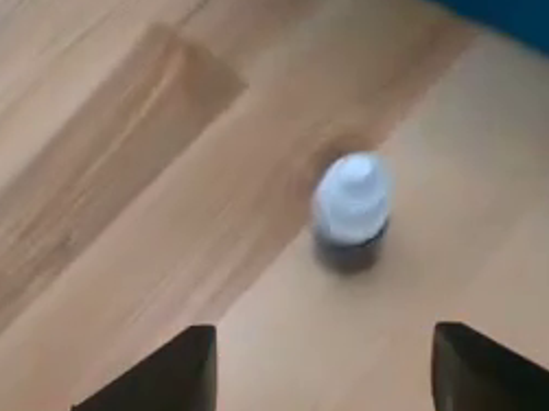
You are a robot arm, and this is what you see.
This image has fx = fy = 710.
Operator: Let me know the depth of the spot at pixel (60, 206). (Unit: millimeters) Reply in plain English.
Robot: Relative to the camera, the spot at pixel (60, 206) sits at a depth of 212 mm.
Operator: Estimate how far from the lens the spot at pixel (101, 123) is. (Unit: millimeters) Reply in plain English.
Robot: The scene depth at the spot at pixel (101, 123) is 222 mm.
Operator: If you stretched a string from the spot at pixel (53, 276) straight to the spot at pixel (167, 165), how long would it be (millimeters)? Reply in plain English.
Robot: The distance of the spot at pixel (53, 276) from the spot at pixel (167, 165) is about 47 mm.
